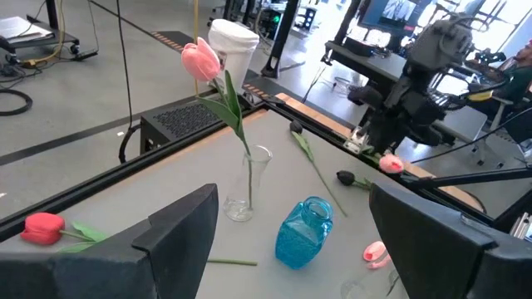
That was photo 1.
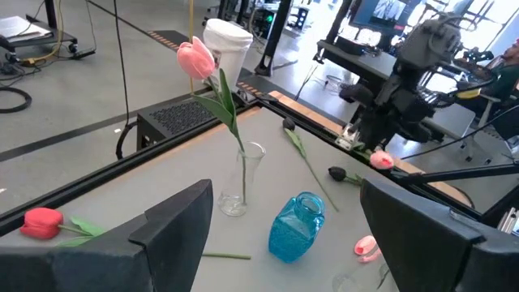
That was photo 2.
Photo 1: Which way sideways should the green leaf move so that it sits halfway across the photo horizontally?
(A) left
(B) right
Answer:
B
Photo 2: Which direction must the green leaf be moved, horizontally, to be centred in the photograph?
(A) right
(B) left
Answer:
A
